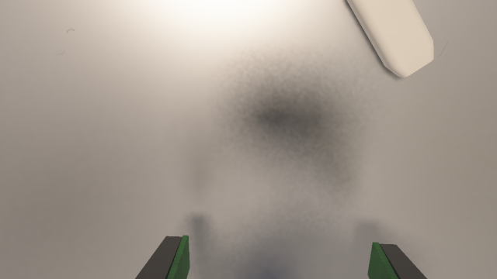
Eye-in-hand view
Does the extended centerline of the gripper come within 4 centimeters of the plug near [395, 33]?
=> nope
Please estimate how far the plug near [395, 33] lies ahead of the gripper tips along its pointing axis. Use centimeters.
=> 1.6 centimeters
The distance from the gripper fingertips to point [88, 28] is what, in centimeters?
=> 11.8 centimeters
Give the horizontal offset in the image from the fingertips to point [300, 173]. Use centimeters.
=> 1.1 centimeters right
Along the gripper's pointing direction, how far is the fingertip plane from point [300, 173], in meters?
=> 0.029 meters
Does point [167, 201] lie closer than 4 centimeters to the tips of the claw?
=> nope
